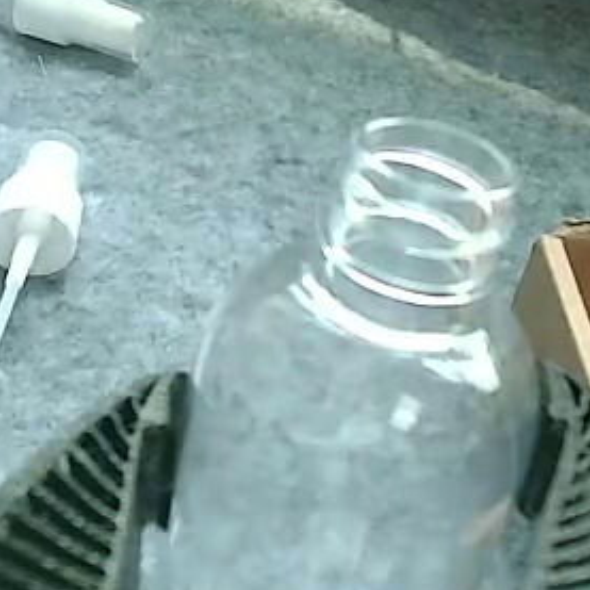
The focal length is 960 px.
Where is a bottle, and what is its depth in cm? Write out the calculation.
Position in the image: (356, 444)
Edge pixels: (193, 402), (523, 466)
Size in the image = sqrt((523 - 193)^2 + (466 - 402)^2) = 336 px
Actual size ≈ 4.3 cm
Distance from the camera = focal length * actual size / size in the image = 960 * 4.3 / 336 = 12.3 cm
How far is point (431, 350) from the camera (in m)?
0.12
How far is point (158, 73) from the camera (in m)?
0.32
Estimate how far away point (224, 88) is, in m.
0.32
